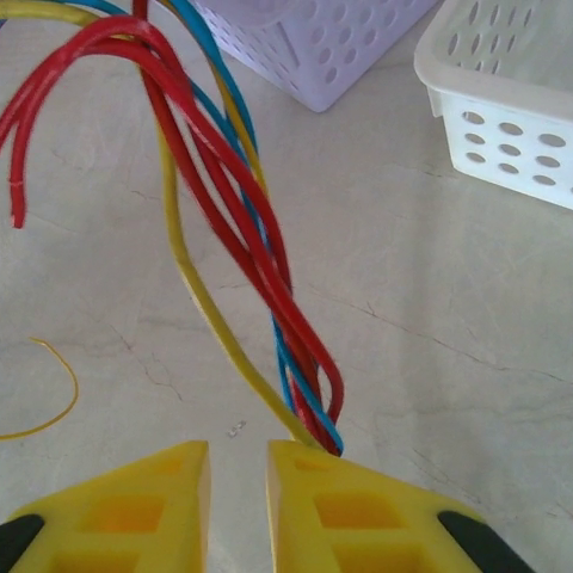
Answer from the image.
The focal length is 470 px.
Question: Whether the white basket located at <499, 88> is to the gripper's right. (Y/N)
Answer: Y.

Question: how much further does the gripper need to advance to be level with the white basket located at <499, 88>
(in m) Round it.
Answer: 0.10 m.

